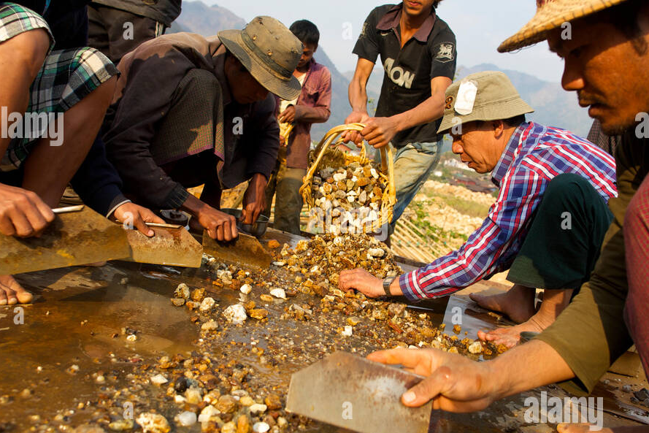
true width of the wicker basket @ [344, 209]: 0.43 m
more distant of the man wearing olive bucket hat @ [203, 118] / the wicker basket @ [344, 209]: the wicker basket
